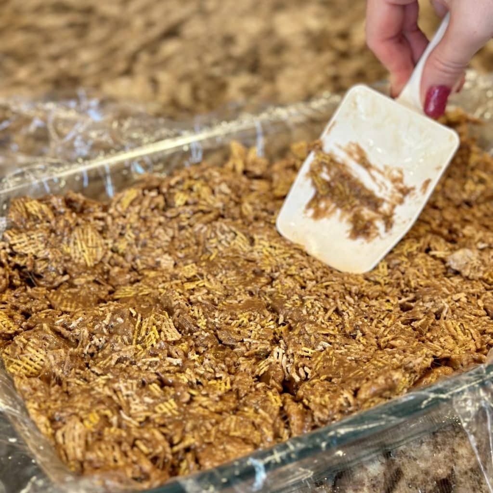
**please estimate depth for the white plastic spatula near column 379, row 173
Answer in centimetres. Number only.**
41.4

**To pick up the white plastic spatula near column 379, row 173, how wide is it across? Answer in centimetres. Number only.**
5.7

